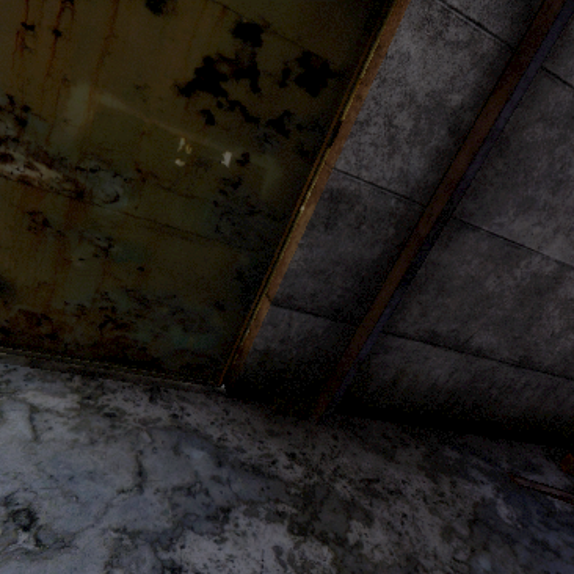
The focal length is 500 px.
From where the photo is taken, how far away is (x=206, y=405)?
493cm

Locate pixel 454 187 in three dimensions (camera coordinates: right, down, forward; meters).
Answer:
(1.44, -0.82, 4.57)

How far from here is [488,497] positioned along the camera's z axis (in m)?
5.57

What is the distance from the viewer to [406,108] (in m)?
4.33

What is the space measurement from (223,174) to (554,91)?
292cm

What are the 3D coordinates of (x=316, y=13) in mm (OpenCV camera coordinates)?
(202, -1952, 4013)

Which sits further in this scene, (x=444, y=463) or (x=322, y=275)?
(x=444, y=463)

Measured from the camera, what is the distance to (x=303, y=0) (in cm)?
395

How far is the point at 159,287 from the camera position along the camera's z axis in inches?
182

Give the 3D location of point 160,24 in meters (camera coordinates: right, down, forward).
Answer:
(-0.88, -1.77, 3.74)

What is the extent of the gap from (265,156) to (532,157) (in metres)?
2.49

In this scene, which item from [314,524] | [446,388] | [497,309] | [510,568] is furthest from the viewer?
[446,388]

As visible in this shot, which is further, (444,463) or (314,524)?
(444,463)

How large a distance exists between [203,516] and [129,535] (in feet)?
2.00

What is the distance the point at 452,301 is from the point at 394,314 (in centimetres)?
68

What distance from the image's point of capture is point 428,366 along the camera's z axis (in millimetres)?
5876

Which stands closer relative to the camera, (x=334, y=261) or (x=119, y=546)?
(x=119, y=546)

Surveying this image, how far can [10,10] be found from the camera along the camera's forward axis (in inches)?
136

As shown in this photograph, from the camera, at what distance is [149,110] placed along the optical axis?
3.95 meters

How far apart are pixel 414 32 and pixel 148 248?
267 cm

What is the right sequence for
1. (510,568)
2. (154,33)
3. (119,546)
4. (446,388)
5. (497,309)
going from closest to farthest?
(119,546), (154,33), (510,568), (497,309), (446,388)

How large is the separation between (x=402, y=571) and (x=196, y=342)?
9.33 feet

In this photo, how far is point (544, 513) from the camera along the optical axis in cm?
577
